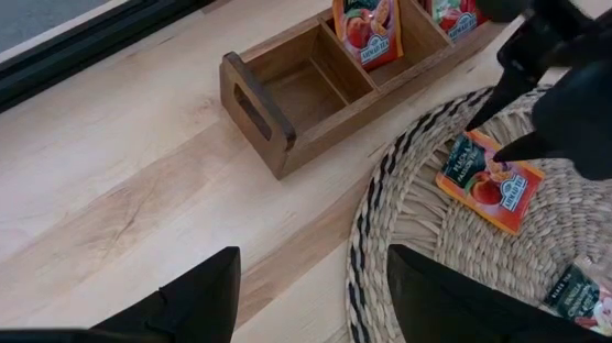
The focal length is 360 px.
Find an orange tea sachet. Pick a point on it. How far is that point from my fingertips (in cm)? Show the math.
Where the fingertips would meet: at (316, 263), depth ≈ 11.0 cm
Orange tea sachet: at (493, 186), depth ≈ 27.9 cm
Ahead = object depth - fingertip depth = 27.9 - 11.0 = 16.9 cm
Right of the fingertips ≈ 15.5 cm
Down from the fingertips ≈ -3.1 cm
Distance = sqrt(ahead^2 + right^2 + down^2) = sqrt(16.9^2 + 15.5^2 + (-3.1)^2) = 23.1 cm
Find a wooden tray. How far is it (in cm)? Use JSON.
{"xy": [302, 97], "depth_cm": 28.0}
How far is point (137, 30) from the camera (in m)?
0.277
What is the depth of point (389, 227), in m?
0.265
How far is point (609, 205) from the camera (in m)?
0.293
